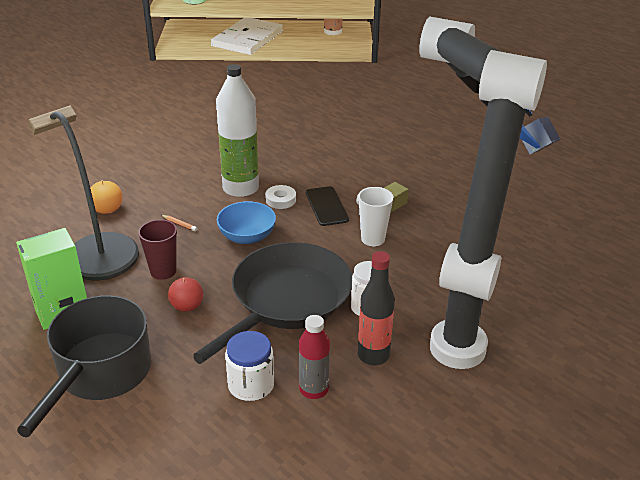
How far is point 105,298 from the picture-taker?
1461 mm

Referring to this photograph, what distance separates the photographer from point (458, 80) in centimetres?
239.0

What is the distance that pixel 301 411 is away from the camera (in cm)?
137.1

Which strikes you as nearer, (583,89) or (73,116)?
(73,116)

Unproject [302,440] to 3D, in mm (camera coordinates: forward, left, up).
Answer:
(1322, 29, -333)

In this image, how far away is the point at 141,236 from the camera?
5.196 feet

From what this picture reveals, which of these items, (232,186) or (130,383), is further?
(232,186)

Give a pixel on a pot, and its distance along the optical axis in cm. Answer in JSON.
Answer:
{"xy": [90, 341], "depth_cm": 149.4}

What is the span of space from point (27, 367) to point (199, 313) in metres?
0.329

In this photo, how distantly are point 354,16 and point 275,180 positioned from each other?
72.8cm

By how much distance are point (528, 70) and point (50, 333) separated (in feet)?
2.994

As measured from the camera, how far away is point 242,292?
5.216 ft

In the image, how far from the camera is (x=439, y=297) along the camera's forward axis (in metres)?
1.610

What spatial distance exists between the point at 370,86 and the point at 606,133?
678mm

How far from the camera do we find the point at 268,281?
64.45 inches

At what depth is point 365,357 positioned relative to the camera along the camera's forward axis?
1454mm

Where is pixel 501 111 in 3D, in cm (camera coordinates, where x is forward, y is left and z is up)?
(124.5, -28.4, 20.1)

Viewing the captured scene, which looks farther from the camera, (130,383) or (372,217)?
(372,217)
